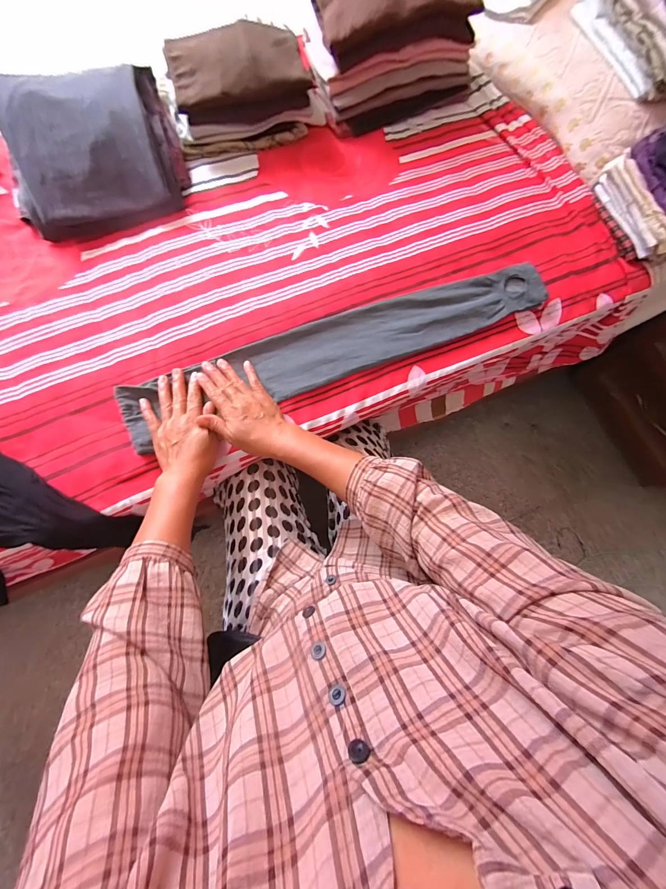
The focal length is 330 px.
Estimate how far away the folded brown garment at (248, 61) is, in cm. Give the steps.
Opposite edges: (172, 82), (299, 49)
Actual span ~ 22.2 cm
Apparent span = sqrt((299 - 172)**2 + (82 - 49)**2) = 131 px
Distance = focal length * actual span / apparent span = 330 * 22.2 / 131 = 55.9 cm
